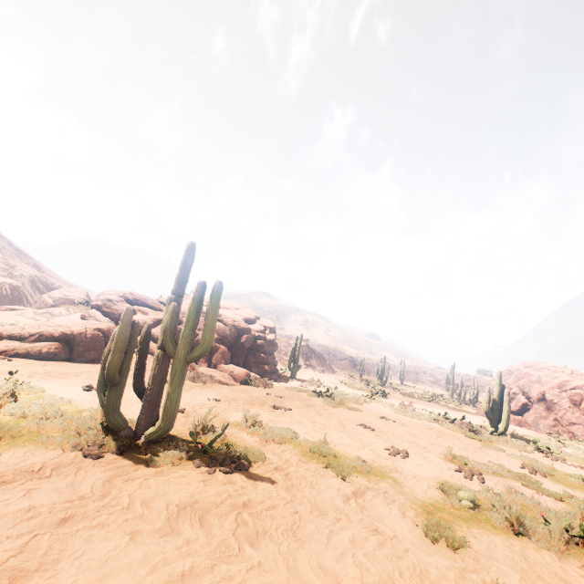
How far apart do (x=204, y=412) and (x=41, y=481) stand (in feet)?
14.6

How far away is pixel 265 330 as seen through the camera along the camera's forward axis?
21359 millimetres

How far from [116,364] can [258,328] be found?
15.5 metres

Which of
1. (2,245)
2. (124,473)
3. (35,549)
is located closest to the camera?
(35,549)

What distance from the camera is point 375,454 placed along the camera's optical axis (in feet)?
23.5

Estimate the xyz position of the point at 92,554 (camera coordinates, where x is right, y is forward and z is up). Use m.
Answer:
(-1.75, 2.56, -2.30)

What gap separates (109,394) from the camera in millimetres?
5051

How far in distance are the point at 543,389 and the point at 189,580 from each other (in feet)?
84.2

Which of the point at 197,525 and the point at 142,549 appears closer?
the point at 142,549

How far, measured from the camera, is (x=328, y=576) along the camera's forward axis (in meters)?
2.89

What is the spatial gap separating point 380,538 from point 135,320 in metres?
5.05

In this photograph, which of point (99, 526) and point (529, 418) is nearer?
point (99, 526)

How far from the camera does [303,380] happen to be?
922 inches

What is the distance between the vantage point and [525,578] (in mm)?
3436

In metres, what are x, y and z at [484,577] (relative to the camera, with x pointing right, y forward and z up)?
(2.19, 3.31, -3.23)

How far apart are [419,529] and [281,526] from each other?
2025mm

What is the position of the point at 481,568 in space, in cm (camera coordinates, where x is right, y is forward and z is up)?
(226, 348, -329)

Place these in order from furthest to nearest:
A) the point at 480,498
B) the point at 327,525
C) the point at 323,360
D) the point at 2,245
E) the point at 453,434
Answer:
1. the point at 2,245
2. the point at 323,360
3. the point at 453,434
4. the point at 480,498
5. the point at 327,525

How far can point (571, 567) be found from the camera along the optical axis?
390cm

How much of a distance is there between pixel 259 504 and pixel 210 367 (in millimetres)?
12383

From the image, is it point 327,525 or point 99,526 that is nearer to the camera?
point 99,526

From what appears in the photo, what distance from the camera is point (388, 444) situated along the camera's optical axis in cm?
830

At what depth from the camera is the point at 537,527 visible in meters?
4.50
